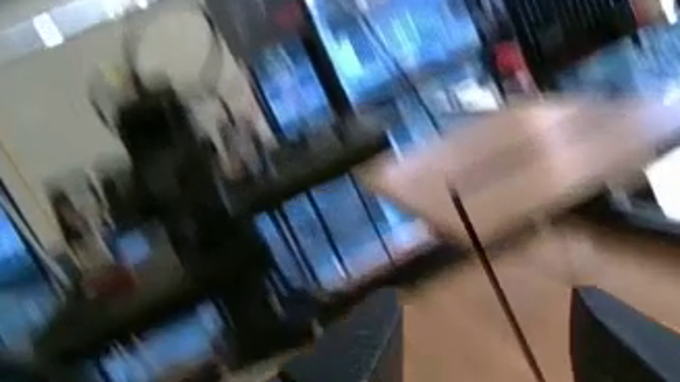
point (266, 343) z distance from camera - 75.3 centimeters
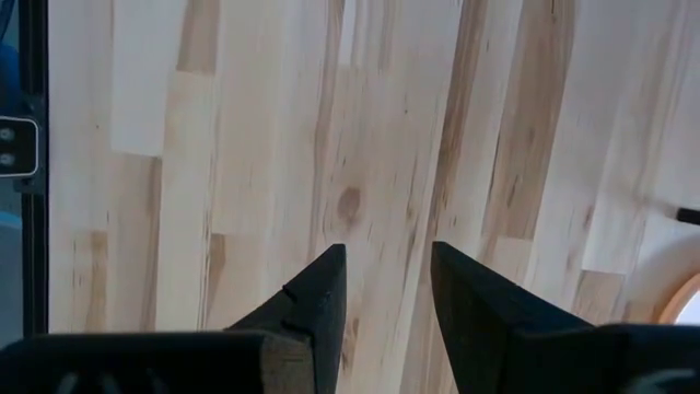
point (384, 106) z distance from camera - 27.8 centimeters
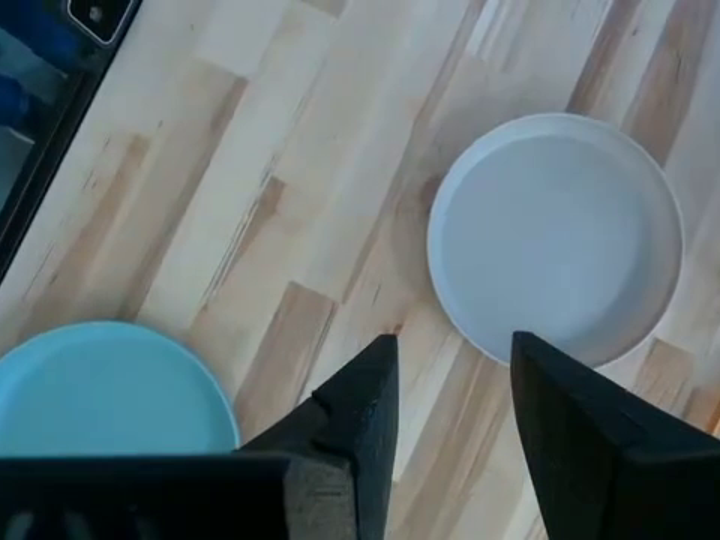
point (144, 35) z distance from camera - 37.0 centimeters
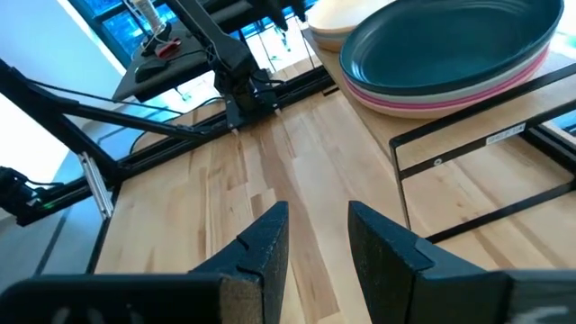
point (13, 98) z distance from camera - 53.0 centimeters
